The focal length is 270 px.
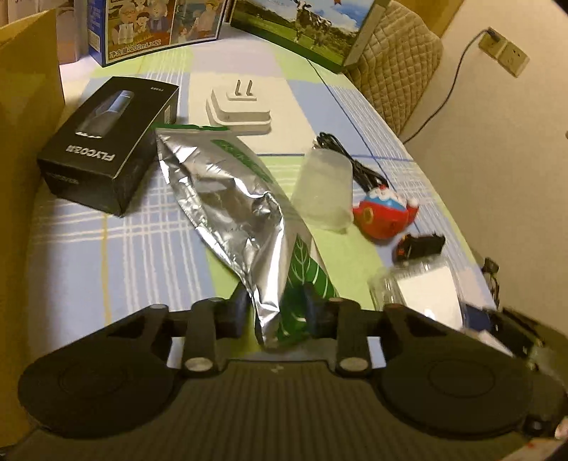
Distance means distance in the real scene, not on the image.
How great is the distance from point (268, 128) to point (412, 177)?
20.5 cm

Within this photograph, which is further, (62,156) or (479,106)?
(479,106)

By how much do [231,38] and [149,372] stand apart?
53.2cm

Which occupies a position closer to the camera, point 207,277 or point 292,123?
point 207,277

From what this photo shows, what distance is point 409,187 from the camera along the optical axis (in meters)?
0.309

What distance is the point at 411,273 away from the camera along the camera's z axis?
181 mm

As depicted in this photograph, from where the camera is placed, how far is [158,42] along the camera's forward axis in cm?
30.6

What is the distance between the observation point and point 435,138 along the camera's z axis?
74.6 cm

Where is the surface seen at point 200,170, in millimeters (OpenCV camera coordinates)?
(-48, -33, 157)

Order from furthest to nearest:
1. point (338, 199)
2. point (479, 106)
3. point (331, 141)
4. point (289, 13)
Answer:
point (479, 106) > point (289, 13) > point (331, 141) > point (338, 199)

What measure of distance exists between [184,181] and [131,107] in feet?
0.298

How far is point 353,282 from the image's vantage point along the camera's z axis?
0.208m

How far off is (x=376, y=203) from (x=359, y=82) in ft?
1.888

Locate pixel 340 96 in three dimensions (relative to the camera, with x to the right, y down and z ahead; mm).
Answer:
(99, -206, 387)

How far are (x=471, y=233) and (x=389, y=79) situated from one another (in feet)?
1.768

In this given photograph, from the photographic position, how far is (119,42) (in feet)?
0.829

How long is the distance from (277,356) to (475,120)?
836mm

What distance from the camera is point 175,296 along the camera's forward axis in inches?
6.28

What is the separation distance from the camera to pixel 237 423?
0.136 feet

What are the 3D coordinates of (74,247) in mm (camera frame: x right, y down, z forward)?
(-147, 16, 149)

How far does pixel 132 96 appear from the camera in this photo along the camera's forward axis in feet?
0.606

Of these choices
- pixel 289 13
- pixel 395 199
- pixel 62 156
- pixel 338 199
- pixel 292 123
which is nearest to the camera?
pixel 62 156

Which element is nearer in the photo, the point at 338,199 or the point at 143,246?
the point at 143,246
